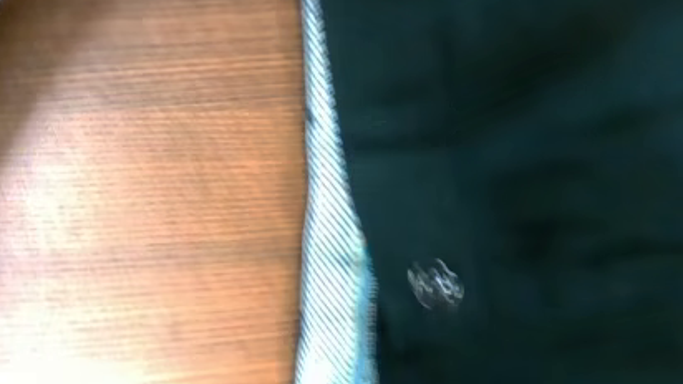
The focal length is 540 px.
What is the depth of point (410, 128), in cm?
18.0
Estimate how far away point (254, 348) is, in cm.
18.9
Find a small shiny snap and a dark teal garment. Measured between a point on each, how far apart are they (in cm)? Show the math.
Small shiny snap: pixel (433, 282), depth ≈ 19.3 cm
Dark teal garment: pixel (610, 90), depth ≈ 19.2 cm
Gap in the image plane ≈ 9.4 cm
Depth gap = 19.3 - 19.2 = 0.1 cm
Straight-line distance = √(gap in the image plane² + depth gap²) = √(9.4² + 0.1²) = 9.4 cm
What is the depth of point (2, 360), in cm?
17.1
